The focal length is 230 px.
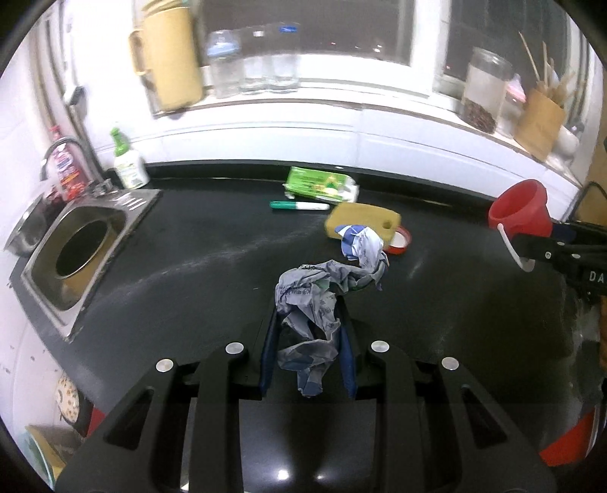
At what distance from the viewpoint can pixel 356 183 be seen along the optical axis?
1.438ft

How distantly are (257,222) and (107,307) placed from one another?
31.0 centimetres

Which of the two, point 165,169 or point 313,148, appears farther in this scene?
point 165,169

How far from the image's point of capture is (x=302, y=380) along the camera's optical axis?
0.329ft

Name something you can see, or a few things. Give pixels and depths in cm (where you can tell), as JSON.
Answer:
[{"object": "yellow jug", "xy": [169, 57]}, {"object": "green packet", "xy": [323, 184], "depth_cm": 40.6}, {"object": "green-capped marker", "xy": [299, 206], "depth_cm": 39.9}, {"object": "crumpled grey-blue wrapper", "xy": [323, 288], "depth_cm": 10.5}, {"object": "yellow sponge", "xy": [361, 220]}, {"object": "steel sink", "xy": [80, 250]}]

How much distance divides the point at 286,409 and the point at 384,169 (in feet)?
1.400

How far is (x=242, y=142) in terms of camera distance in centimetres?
42.7

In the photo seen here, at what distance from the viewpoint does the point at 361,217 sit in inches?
13.59

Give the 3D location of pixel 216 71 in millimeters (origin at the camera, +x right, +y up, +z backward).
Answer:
(-175, 349, -345)

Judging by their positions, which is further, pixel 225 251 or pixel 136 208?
pixel 136 208

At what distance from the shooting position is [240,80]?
37.2 centimetres

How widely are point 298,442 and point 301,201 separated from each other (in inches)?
14.86

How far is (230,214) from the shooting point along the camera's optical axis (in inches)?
16.02

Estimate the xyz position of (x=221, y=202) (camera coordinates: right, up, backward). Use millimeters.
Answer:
(-161, 85, -430)

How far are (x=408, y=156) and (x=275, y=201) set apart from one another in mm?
263

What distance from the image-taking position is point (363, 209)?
344 mm

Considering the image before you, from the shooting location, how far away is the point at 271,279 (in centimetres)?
31.8

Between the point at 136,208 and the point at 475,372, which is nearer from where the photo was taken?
the point at 475,372
